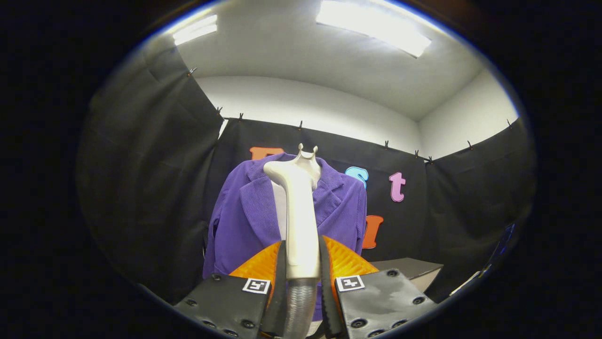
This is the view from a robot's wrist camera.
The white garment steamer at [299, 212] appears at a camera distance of 0.14 meters.
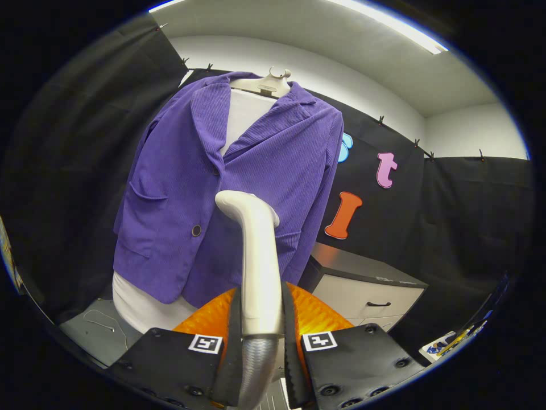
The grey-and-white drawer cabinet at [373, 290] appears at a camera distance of 0.45 meters.
